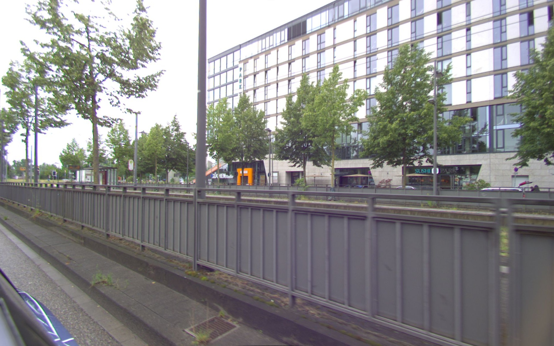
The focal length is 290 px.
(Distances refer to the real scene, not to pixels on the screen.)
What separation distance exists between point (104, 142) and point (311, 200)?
38577 mm

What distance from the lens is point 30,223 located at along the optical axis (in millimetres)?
8698

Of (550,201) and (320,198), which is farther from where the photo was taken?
(320,198)

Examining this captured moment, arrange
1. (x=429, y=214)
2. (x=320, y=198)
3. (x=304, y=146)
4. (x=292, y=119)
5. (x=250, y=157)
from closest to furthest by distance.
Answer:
1. (x=429, y=214)
2. (x=320, y=198)
3. (x=292, y=119)
4. (x=304, y=146)
5. (x=250, y=157)

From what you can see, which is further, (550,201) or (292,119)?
(292,119)

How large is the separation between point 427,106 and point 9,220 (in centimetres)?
2290

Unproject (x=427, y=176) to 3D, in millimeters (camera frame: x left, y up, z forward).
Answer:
(-18725, -522, 34808)

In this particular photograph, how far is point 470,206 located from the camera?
11891 mm

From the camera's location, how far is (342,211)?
486 inches

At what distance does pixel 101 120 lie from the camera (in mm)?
7624

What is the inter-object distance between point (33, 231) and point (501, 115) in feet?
128

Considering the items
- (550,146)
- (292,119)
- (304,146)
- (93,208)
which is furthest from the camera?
(304,146)

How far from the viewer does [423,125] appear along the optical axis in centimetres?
2102

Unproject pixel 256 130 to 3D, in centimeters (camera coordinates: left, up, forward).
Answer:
(205, 494, 3524)

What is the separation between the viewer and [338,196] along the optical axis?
1594 cm

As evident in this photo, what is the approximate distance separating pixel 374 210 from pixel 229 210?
20.8ft

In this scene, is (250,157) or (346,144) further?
(346,144)

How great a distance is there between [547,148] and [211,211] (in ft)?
70.7

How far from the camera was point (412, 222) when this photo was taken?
10.1 meters

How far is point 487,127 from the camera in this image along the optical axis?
31.4 metres

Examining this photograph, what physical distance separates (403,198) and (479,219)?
4.49 m

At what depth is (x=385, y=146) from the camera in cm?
2213

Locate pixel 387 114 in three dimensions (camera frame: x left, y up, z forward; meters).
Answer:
(-9.52, 4.63, 23.93)
